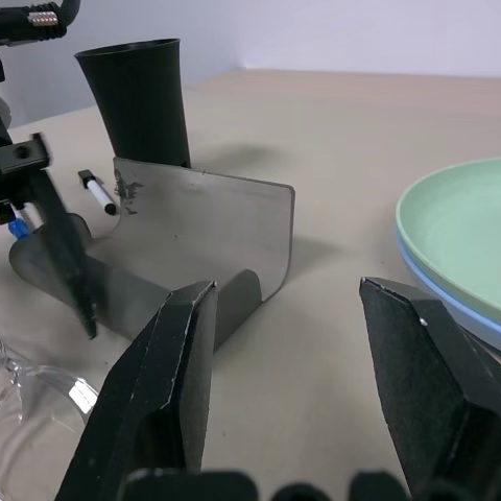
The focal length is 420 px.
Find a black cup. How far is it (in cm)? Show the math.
Location: (138, 99)
Edge pixels: (99, 110), (182, 102)
Apparent size = √((182 − 99)² + (110 − 102)²) = 83 px
Actual size ≈ 6.2 cm
Distance from the camera = focal length × actual size / apparent size = 420 × 6.2 / 83 = 31.4 cm
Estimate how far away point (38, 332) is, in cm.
20.5
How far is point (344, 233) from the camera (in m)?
0.255
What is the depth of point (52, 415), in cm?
16.4
